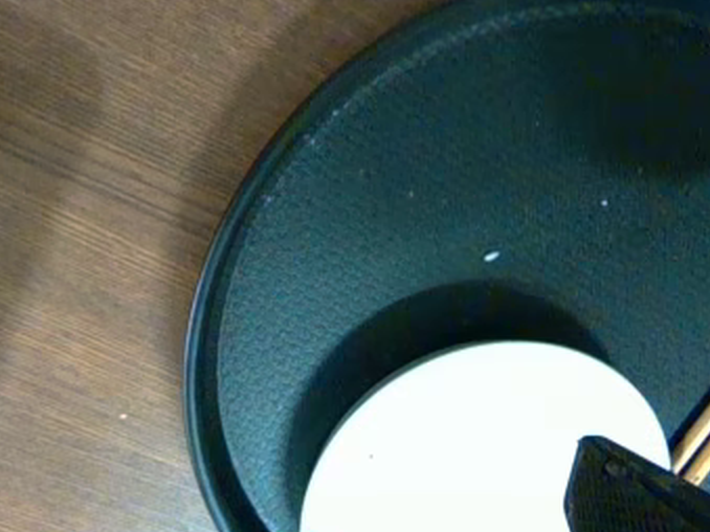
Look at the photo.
<question>How far away from the viewer does the surface at <671, 24> sit?
(A) 893 millimetres
(B) 321 millimetres
(C) 536 millimetres</question>
<answer>B</answer>
<question>How far is the surface at <558, 445> from where the picture was taken?
(A) 374 millimetres
(B) 616 millimetres</question>
<answer>A</answer>
<question>The surface at <602, 170> is further than the surface at <15, 19> by how much?
(A) 241 millimetres
(B) 82 millimetres
(C) 141 millimetres
(D) 48 millimetres</question>
<answer>B</answer>
<question>Which has the lower depth value, the surface at <591, 422> or the surface at <191, 47>?
(A) the surface at <591, 422>
(B) the surface at <191, 47></question>
<answer>B</answer>
<question>what is distance between the surface at <681, 468> and the surface at <591, 422>
(A) 130 millimetres
(B) 72 millimetres</question>
<answer>B</answer>
<question>Less than 830 millimetres between the lens and the surface at <681, 468>?
(A) No
(B) Yes</question>
<answer>B</answer>
